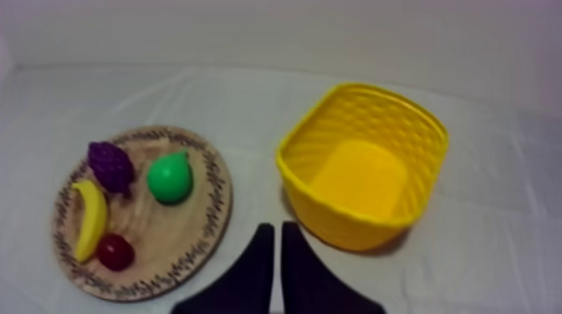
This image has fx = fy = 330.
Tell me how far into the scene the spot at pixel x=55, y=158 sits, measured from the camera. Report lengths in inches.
The spot at pixel x=55, y=158 sits about 19.9 inches away.

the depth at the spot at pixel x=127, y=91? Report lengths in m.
I'd estimate 0.620 metres.

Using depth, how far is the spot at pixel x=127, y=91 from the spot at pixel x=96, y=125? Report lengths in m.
Straight line: 0.107 metres.

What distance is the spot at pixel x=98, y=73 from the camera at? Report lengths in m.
Estimated at 0.672 metres.

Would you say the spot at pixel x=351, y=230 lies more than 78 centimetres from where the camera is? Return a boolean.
False

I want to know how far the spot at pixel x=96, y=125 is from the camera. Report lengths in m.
The camera is 0.557 metres from the spot at pixel x=96, y=125.

